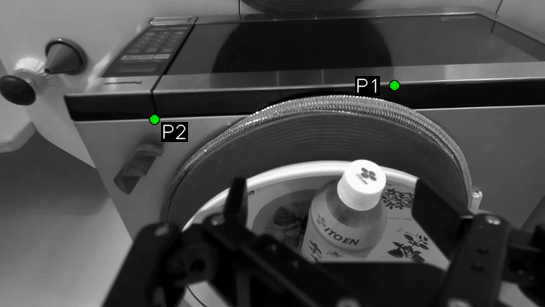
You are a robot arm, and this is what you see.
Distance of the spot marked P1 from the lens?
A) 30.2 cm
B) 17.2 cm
A) 30.2 cm
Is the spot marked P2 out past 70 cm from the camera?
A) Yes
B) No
B) No
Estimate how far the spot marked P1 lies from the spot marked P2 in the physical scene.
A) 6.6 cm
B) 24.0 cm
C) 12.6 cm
B) 24.0 cm
